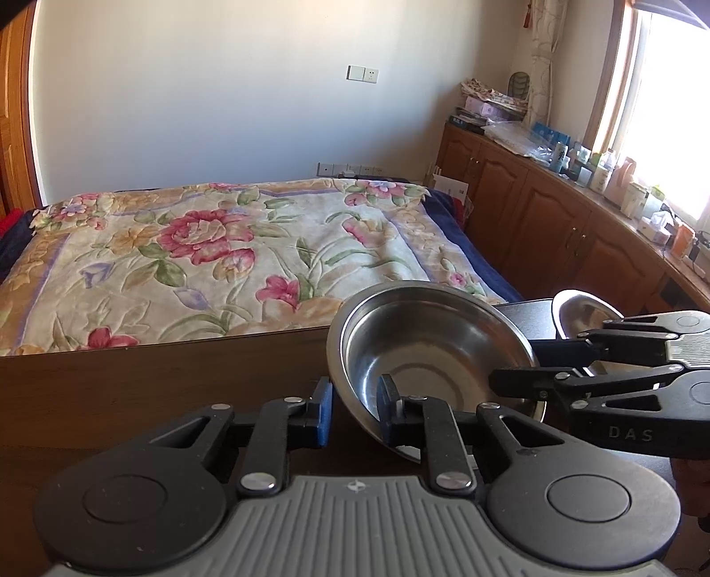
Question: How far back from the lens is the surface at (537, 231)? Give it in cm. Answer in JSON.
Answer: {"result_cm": 125}

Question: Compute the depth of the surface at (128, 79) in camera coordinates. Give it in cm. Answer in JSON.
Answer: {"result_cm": 102}

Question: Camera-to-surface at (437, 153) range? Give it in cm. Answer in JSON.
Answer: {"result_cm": 185}

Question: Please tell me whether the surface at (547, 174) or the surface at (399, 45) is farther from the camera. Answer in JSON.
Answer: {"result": "surface at (399, 45)"}

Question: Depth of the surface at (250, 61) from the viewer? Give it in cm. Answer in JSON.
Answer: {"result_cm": 122}

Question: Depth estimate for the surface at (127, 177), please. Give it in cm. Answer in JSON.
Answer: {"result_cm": 136}

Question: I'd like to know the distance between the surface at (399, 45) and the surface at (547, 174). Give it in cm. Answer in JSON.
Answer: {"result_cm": 104}

